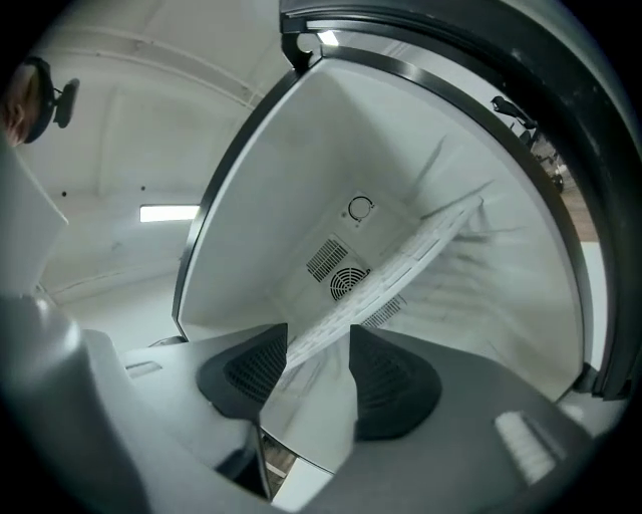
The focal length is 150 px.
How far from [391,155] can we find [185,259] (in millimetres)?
260

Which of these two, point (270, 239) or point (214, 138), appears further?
point (214, 138)

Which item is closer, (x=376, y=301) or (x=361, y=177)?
(x=376, y=301)

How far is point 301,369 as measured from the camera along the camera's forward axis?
0.901 ft

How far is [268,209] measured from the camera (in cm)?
16.9

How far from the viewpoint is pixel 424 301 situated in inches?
9.55

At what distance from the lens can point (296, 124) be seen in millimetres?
106

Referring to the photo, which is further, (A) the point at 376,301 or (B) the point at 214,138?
(B) the point at 214,138

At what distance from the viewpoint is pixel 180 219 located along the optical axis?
4.654ft

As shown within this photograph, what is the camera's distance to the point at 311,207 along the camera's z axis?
9.25 inches

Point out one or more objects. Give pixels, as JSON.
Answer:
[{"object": "shelf", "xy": [400, 262]}]

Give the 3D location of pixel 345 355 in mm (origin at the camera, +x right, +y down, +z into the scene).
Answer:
(57, 227, 299)

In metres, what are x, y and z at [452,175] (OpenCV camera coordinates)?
(0.100, -0.060, 0.085)

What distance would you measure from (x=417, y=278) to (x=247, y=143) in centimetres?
31.0

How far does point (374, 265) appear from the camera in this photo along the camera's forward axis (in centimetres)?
26.9

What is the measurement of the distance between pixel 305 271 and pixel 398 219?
0.212 m

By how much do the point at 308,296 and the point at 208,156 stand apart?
2525 millimetres

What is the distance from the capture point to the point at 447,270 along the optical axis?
0.724ft
